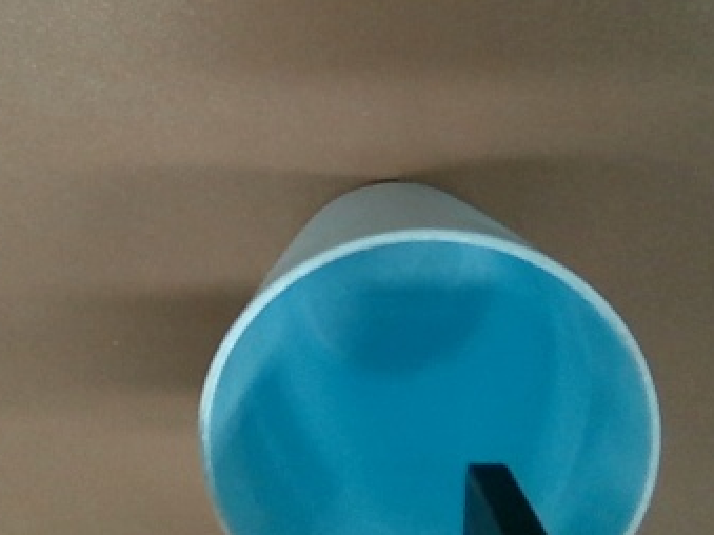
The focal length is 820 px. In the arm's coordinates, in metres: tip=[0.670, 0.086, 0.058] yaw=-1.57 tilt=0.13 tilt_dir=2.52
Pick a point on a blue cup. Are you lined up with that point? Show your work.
Blue cup: pixel (409, 346)
Spot straight below the gripper: (257, 376)
Gap right in the image ≈ 0.041 m
Gap up in the image ≈ 0.009 m
Image right, in the arm's axes = (cos(yaw), sin(yaw)) = (cos(-1.57), sin(-1.57)) = (0.001, -1.000)
Image up, in the arm's axes = (-sin(yaw), cos(yaw)) = (1.000, 0.001)
Move = gap right × image right + gap up × image up = 0.041 × (0.001, -1.000) + 0.009 × (1.000, 0.001) = (0.009, -0.041) m
New position = tip + move = (0.670, 0.086) + (0.009, -0.041) = (0.679, 0.045) m
Distance to move = √(0.009² + (-0.041)²) = 0.042 m
Lined up (within 0.02 m)? 0.042 ≥ 0.02, so no
